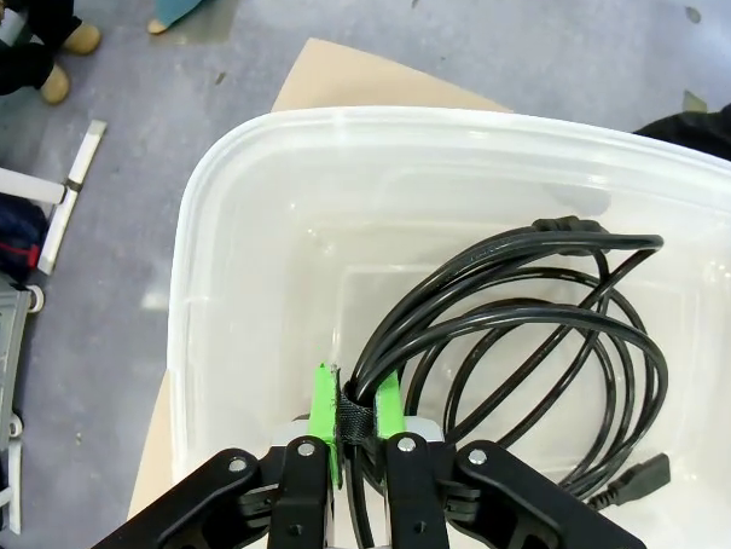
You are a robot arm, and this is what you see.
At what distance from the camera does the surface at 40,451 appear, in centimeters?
113.4
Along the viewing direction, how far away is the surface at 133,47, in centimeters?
116.5
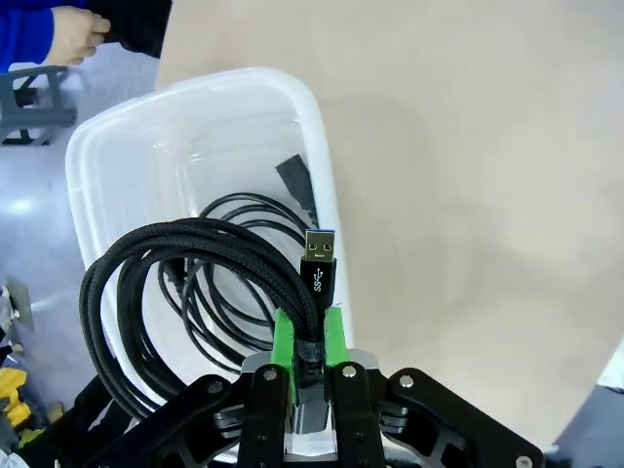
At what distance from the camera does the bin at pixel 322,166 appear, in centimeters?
21.1
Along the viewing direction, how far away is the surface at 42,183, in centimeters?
150.4
